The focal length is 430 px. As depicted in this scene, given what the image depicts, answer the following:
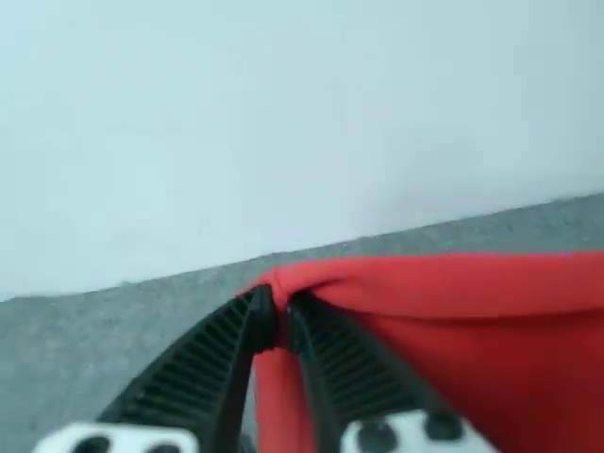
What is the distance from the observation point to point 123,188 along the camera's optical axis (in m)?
0.447

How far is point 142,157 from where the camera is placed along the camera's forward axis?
42.7 centimetres

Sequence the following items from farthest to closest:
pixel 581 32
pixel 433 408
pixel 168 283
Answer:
pixel 168 283 > pixel 581 32 > pixel 433 408

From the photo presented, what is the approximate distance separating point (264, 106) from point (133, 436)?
0.360 m

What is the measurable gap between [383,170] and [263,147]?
12.5cm

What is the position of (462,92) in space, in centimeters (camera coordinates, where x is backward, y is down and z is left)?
(-39.9, -12.6, -15.1)

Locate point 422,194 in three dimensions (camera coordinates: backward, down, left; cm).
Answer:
(-45.9, -3.6, -13.1)

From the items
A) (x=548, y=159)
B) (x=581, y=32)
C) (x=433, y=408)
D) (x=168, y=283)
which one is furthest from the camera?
(x=168, y=283)

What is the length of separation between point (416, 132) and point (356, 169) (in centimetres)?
6.9

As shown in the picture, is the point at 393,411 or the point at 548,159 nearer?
the point at 393,411

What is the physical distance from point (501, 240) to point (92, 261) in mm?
453

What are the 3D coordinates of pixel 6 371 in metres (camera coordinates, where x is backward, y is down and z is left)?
(-0.451, 0.152, 0.313)

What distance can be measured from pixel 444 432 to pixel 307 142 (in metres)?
0.369

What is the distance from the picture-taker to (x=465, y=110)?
40.8 cm

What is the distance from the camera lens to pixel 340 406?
0.276 ft

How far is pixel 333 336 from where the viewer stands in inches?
4.20

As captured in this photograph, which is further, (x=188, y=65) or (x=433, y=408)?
(x=188, y=65)

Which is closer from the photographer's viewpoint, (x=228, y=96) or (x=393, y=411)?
(x=393, y=411)

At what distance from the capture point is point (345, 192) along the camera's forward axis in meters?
0.454

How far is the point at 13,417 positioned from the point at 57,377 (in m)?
0.049

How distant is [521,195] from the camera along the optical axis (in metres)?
0.462

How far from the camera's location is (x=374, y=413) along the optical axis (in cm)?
8.1

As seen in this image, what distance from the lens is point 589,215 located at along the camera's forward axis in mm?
428
